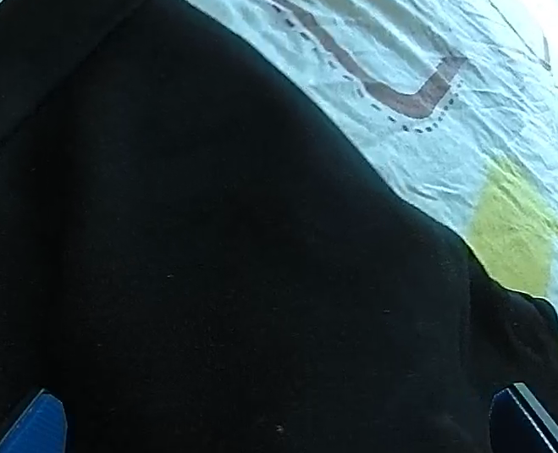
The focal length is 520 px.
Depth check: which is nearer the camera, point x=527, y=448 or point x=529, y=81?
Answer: Point x=527, y=448.
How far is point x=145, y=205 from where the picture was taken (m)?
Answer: 0.140 m.
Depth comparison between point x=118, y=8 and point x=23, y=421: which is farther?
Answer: Point x=118, y=8.
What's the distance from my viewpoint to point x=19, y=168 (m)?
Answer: 0.127 m.
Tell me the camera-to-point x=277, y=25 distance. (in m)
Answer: 0.263 m.
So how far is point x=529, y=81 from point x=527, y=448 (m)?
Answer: 0.562 m.
